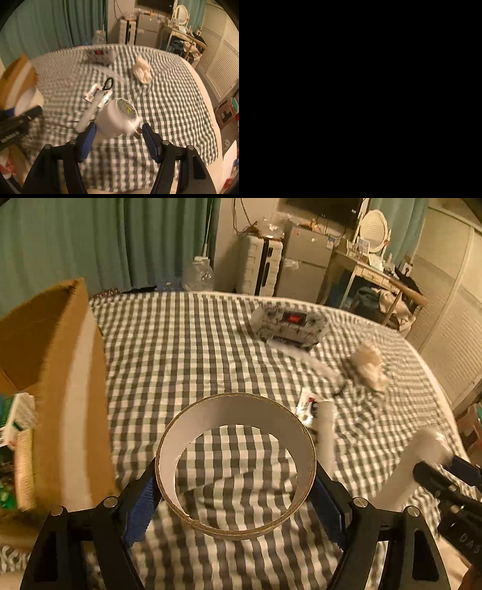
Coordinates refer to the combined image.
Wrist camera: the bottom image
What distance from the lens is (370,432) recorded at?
0.266 meters

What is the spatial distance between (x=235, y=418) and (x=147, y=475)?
62 millimetres

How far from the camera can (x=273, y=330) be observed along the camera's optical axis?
34.0 cm

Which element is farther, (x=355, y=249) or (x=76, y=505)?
(x=355, y=249)

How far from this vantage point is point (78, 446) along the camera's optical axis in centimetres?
10.2

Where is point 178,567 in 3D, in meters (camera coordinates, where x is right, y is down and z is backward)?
(-0.057, 0.159, -0.133)

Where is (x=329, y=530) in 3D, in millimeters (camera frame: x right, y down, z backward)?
(37, 56, -65)

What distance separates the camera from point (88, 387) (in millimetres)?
152

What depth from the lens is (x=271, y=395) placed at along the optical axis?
27.3cm

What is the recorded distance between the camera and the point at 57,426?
8.3 centimetres

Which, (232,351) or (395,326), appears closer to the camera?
(232,351)

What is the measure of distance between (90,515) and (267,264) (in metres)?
1.666

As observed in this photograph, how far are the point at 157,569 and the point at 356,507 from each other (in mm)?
183

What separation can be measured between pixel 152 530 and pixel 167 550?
26mm

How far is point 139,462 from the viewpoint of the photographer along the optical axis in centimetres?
19.4

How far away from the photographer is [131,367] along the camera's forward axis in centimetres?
27.5

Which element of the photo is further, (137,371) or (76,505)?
(137,371)
